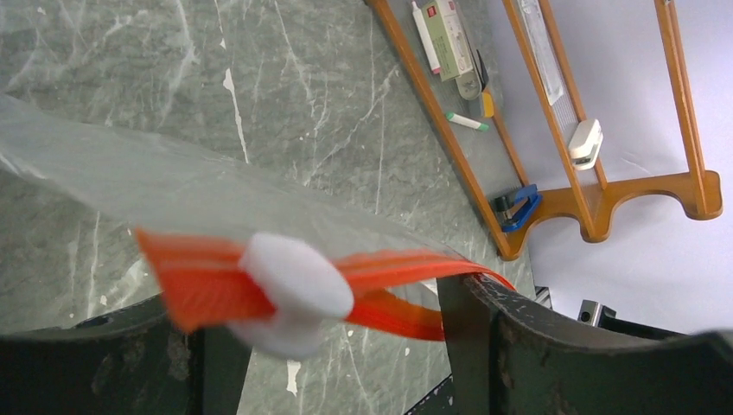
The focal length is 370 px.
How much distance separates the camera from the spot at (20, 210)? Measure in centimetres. ~24.4 cm
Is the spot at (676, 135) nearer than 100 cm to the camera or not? yes
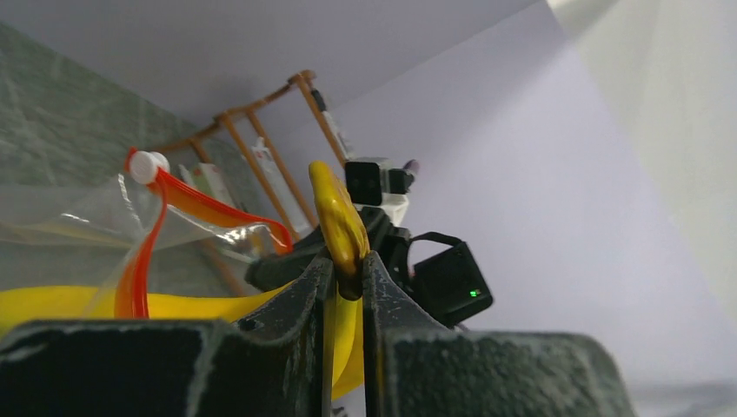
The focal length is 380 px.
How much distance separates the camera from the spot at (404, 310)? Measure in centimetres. ~8.6 cm
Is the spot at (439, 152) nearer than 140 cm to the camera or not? yes
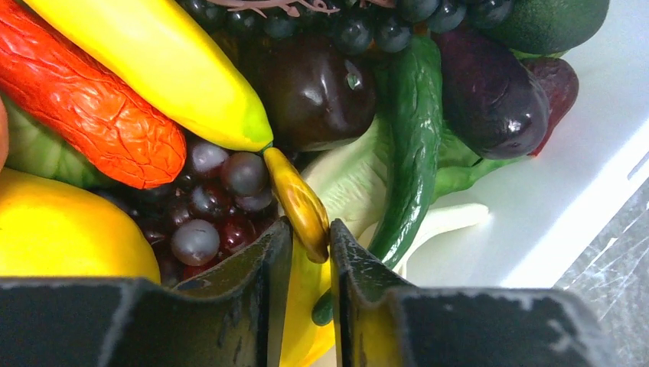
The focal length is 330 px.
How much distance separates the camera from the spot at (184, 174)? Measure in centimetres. ~15.3 cm
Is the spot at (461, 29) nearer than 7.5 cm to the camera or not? no
